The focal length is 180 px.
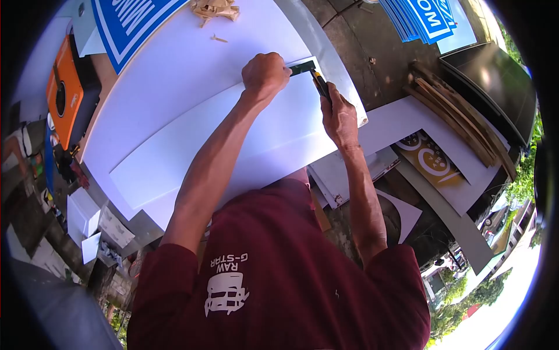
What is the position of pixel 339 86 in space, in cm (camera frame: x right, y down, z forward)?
(17.3, -25.1, 41.0)

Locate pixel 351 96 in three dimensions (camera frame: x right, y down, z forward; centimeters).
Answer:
(21.1, -23.0, 42.1)

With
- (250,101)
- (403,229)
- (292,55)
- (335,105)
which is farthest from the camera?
(403,229)

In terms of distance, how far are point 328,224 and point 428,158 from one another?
0.804m

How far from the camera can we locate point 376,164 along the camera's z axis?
1063mm

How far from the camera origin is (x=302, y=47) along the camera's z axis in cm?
35.5

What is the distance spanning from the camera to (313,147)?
0.503 meters

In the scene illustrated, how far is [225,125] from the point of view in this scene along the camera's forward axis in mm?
279

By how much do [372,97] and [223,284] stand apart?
1355 millimetres

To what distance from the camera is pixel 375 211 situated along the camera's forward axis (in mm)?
338

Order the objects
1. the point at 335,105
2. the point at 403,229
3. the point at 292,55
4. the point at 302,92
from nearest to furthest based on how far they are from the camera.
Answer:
1. the point at 335,105
2. the point at 292,55
3. the point at 302,92
4. the point at 403,229

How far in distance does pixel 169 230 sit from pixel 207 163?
0.119 metres

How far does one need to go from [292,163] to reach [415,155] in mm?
959

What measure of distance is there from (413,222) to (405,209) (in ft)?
0.346

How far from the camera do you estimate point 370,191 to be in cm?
34.2

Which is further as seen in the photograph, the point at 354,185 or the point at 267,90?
the point at 354,185

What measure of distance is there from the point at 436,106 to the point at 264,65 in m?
1.446

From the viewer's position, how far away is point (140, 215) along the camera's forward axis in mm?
708

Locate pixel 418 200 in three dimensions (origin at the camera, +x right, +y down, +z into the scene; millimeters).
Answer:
(817, 115, 774)

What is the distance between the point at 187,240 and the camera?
0.222 metres

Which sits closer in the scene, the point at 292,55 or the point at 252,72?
the point at 252,72

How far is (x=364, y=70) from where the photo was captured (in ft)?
3.122

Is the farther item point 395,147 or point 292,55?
point 395,147
